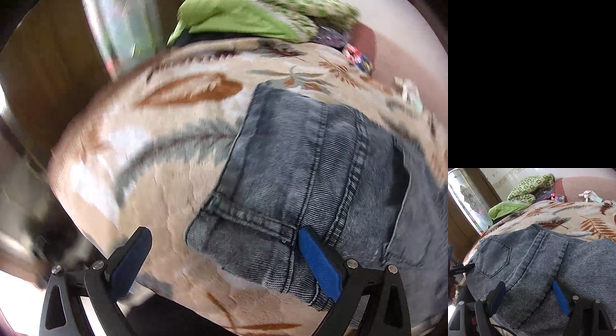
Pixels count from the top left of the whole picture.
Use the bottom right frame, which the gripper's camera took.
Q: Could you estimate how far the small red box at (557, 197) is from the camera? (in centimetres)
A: From where the picture was taken, the small red box at (557, 197) is about 50.2 centimetres away.
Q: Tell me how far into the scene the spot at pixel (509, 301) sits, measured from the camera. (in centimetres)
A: The range from the camera to the spot at pixel (509, 301) is 10.3 centimetres.
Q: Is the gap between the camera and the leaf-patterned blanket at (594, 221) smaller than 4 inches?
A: No
